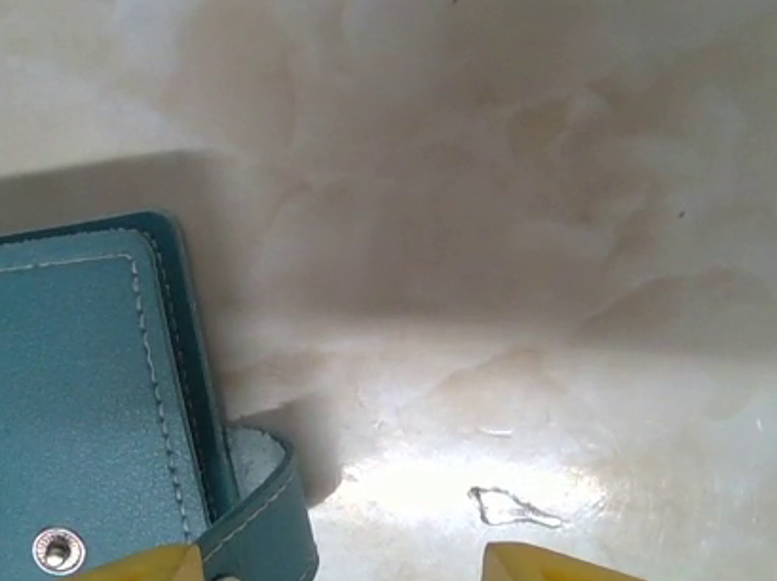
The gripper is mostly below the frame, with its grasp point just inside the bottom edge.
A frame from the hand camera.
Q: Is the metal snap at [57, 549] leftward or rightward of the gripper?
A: left
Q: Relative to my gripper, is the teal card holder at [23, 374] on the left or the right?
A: left
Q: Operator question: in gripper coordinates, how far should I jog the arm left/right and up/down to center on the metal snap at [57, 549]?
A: left 1.9 inches; down 0.9 inches
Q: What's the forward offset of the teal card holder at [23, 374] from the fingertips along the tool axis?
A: about 1.4 inches
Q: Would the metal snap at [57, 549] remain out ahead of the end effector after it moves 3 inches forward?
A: no
